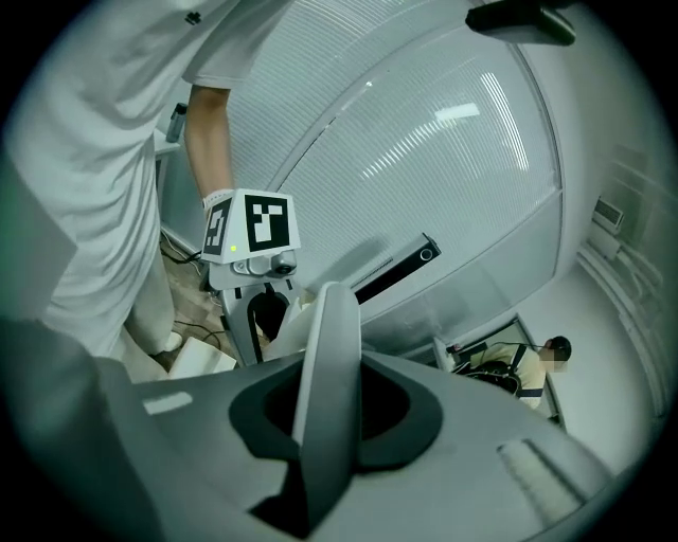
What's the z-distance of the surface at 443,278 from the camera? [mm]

Roughly 1065 mm

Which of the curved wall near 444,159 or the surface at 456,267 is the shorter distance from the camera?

The curved wall near 444,159

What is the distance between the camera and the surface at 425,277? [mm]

Roughly 1080 mm

